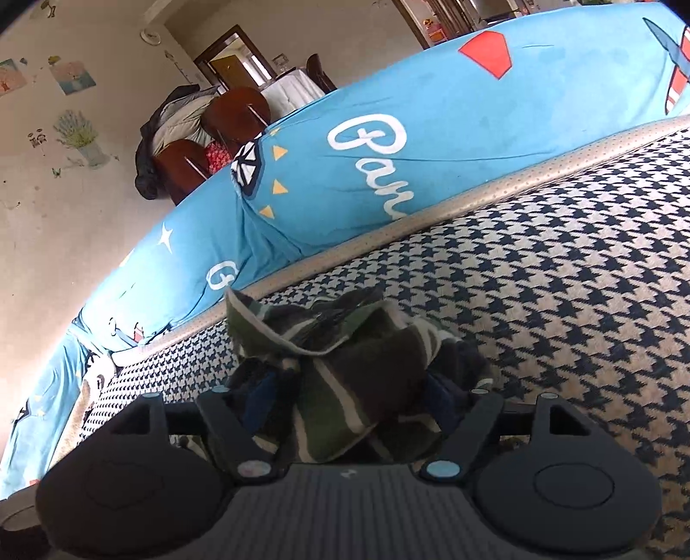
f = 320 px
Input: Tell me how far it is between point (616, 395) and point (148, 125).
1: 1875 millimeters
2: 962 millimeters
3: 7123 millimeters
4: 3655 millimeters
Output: 1: 1875 millimeters
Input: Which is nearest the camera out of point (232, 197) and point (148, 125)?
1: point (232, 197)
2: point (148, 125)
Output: 1: point (232, 197)
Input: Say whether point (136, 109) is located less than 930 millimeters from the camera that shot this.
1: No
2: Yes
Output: 1: No
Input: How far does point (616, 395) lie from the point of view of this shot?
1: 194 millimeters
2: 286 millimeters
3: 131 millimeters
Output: 3: 131 millimeters
